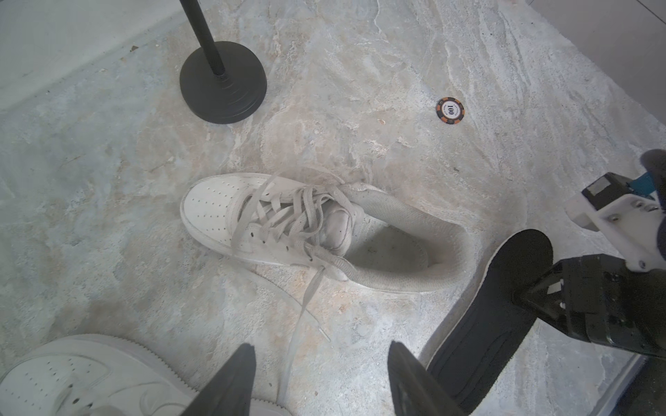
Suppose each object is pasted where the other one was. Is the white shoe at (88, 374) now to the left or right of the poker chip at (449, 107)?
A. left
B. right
B
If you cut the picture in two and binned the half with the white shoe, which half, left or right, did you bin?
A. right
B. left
B
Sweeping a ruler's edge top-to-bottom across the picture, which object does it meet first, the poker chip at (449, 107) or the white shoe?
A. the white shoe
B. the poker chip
B
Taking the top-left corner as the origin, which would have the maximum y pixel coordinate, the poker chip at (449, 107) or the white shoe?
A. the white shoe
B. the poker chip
A
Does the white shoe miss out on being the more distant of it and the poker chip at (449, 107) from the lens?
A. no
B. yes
B
